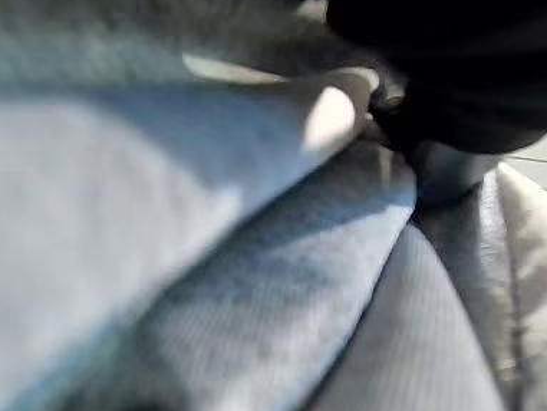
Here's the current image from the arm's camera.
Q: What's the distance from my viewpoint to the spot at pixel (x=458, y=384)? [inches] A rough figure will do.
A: 3 in.
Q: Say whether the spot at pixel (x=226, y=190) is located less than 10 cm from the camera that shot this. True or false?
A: True.
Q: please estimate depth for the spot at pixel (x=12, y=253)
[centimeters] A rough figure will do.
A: 6 cm.
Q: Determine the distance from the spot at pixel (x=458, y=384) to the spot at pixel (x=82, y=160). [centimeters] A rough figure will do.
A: 7 cm.
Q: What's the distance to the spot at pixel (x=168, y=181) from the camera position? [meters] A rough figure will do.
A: 0.06 m.
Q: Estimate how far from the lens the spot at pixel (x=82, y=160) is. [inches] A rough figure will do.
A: 3 in.
